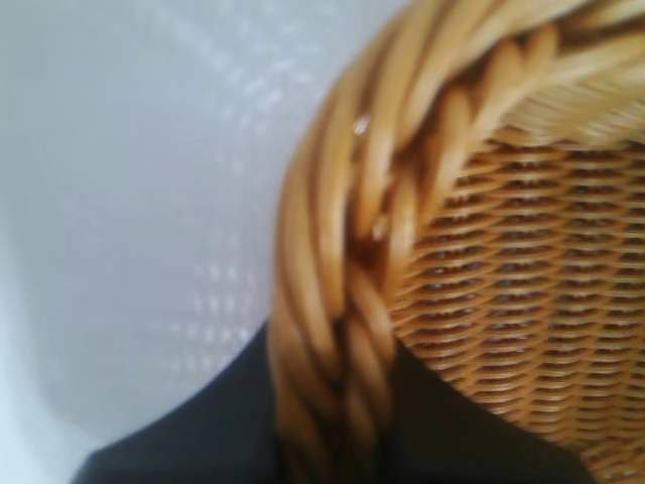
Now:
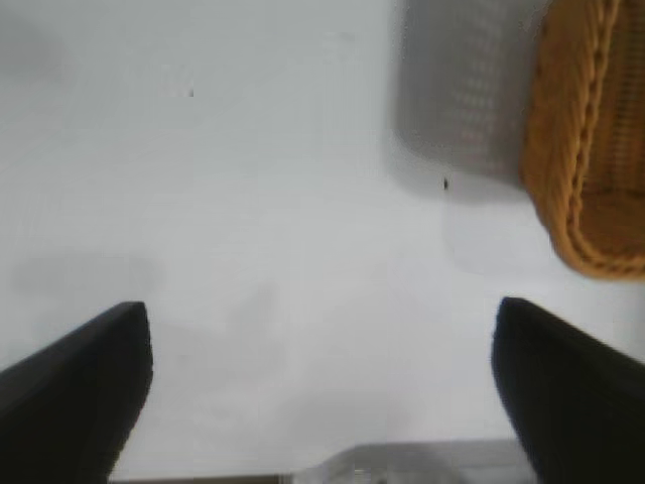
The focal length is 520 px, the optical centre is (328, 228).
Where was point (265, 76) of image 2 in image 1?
out of view
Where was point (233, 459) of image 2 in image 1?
out of view
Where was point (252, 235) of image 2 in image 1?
out of view
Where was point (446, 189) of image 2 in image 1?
out of view
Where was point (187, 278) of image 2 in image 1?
out of view
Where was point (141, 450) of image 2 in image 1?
out of view
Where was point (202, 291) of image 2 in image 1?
out of view
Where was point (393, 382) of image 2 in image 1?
out of view
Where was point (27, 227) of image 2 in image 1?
out of view
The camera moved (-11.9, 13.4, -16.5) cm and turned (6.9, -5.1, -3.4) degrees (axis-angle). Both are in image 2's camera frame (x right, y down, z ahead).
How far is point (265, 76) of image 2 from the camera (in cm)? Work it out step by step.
Same point in image 1: out of view, so can't triangulate
Depth by eye: about 30.5 cm
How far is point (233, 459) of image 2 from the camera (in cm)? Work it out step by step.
Same point in image 1: out of view, so can't triangulate
Depth by eye: about 36.4 cm
